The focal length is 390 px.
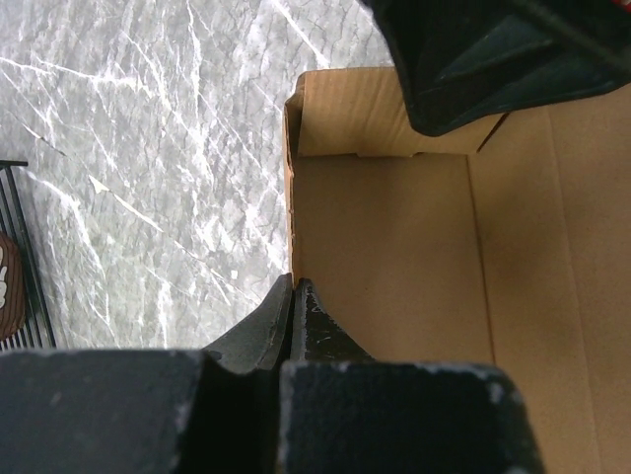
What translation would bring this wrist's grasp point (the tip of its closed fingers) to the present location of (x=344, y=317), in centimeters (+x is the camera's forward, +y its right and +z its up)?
(3.0, 2.0, -1.8)

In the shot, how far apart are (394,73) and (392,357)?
124 millimetres

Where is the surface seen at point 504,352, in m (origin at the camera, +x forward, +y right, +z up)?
(0.176, 0.087, -0.052)

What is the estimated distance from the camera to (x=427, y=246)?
0.608 ft

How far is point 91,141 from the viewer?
33.2cm

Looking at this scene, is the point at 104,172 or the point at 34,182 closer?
the point at 104,172

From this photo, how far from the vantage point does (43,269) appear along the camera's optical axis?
384 mm

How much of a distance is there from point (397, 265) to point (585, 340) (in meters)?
0.078

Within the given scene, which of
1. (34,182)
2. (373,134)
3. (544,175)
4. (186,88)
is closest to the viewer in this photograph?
(544,175)

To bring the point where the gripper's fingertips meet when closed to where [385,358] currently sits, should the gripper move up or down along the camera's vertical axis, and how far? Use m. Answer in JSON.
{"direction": "down", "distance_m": 0.039}

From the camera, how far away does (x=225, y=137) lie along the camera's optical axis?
266 millimetres

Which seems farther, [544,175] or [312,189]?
[312,189]

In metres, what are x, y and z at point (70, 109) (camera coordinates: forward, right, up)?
(0.342, -0.218, 0.117)

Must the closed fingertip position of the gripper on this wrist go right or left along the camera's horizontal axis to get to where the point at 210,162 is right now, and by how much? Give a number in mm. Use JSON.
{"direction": "left", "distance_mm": 68}

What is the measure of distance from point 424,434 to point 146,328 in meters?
0.334

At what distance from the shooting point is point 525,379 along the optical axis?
0.547ft

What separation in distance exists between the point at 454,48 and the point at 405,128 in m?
0.057

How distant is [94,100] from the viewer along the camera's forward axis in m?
0.326

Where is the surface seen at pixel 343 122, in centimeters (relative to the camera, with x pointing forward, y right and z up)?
(16.0, 1.2, 4.8)

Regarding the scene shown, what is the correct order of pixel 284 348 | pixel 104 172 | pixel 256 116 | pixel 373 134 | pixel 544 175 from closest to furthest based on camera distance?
pixel 284 348
pixel 544 175
pixel 373 134
pixel 256 116
pixel 104 172

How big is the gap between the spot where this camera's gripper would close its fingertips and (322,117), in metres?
0.068

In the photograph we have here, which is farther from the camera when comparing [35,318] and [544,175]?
[35,318]

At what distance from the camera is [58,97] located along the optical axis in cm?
34.8

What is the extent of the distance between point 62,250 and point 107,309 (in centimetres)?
8.1

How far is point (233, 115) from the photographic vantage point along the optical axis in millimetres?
262

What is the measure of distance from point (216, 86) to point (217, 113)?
0.018 metres

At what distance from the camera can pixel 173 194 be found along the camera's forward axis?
0.294m
